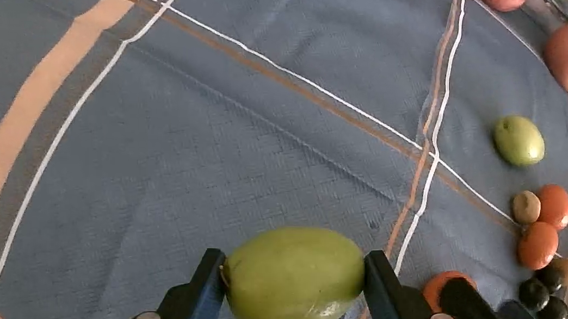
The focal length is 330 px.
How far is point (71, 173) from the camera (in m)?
0.147
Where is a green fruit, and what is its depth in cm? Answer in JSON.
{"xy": [289, 280], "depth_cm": 10.0}
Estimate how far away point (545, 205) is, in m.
0.210
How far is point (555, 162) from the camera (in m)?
0.251
